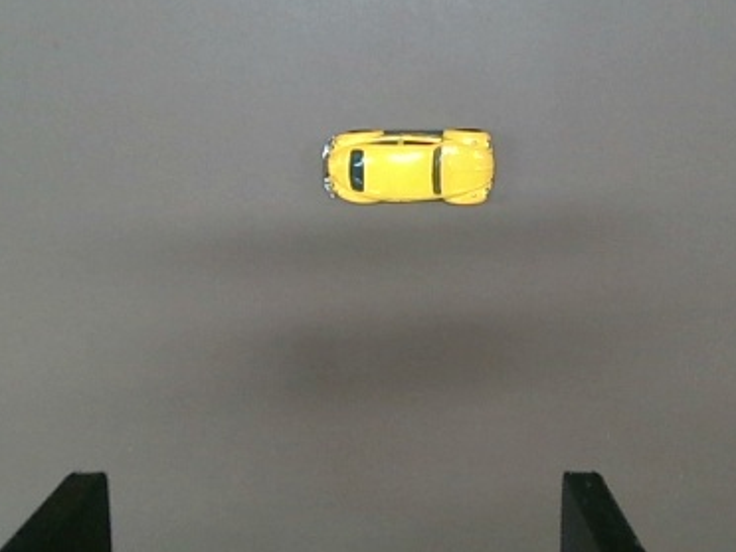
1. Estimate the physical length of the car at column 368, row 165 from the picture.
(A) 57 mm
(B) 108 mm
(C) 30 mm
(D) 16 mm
B
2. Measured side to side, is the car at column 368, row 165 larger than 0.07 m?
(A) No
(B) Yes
A
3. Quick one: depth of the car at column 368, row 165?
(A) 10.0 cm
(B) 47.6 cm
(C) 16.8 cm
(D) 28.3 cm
B
